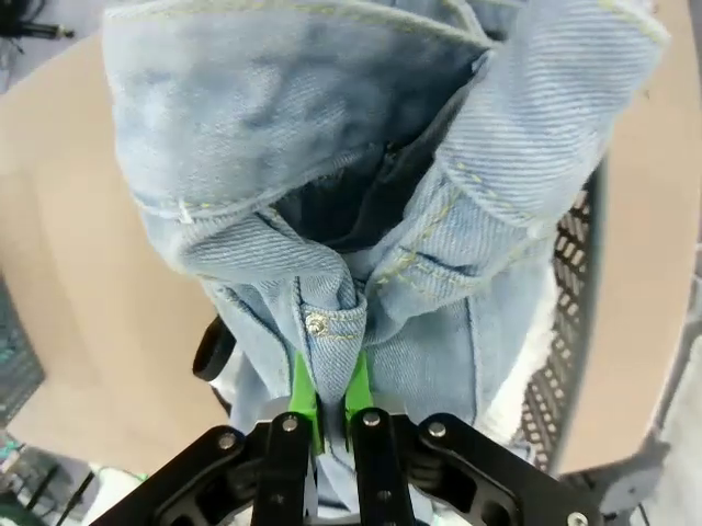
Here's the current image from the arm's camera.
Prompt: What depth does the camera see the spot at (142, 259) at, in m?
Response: Roughly 0.373 m.

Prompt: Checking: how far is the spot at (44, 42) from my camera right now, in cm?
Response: Close to 106.4 cm.

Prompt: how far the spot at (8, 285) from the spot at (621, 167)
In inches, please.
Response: Around 29.4 in.

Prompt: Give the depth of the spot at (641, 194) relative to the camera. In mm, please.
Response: I'd estimate 285 mm.

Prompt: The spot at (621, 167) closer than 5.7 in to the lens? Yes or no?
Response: No.

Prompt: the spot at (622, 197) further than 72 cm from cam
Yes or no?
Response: No.

